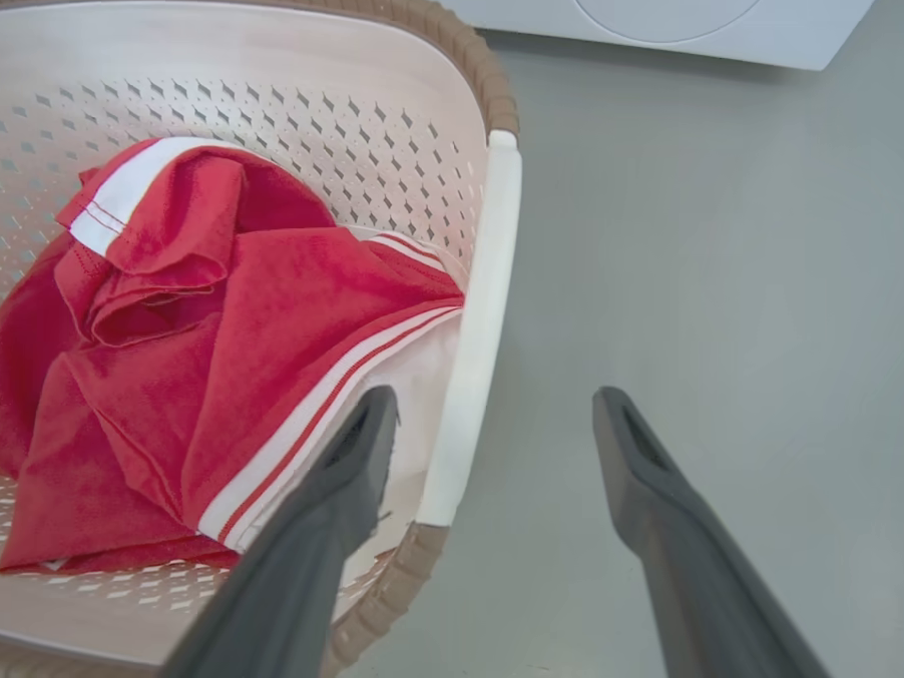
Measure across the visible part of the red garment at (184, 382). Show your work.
Physical size: about 18.6 cm
Opposite edges: (69, 571), (304, 187)
Size in the image = sqrt((304 - 69)^2 + (571 - 187)^2) = 450 px
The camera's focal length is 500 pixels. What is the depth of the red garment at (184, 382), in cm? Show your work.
Distance from the camera = focal length * physical size / size in the image = 500 * 18.6 / 450 = 20.7 cm
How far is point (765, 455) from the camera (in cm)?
24.3
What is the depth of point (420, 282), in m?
0.247
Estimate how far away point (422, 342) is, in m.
0.222
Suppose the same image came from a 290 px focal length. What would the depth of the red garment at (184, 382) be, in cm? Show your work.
Distance from the camera = focal length * physical size / size in the image = 290 * 18.6 / 450 = 12.0 cm
